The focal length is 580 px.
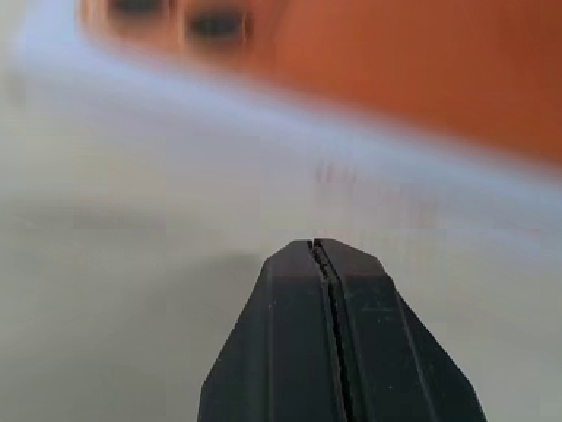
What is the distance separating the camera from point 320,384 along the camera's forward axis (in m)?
0.062

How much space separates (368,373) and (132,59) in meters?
0.075

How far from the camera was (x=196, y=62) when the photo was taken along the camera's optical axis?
0.342ft

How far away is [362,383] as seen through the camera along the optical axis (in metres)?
0.062

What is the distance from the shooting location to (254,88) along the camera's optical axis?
10.2 cm

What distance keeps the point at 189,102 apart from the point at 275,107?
0.018m

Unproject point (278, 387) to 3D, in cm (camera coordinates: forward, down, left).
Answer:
(6.1, 1.9, 0.0)

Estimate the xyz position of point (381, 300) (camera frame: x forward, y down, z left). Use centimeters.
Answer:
(7.3, 1.1, -1.3)

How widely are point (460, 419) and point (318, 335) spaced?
0.017 meters

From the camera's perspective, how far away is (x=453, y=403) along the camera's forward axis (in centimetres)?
6.3

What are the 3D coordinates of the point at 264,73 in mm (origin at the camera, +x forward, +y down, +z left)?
(113, -27, 3)

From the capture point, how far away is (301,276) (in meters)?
0.076

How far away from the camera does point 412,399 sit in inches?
2.41

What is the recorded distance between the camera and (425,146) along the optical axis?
0.350 ft

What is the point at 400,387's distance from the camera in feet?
0.204
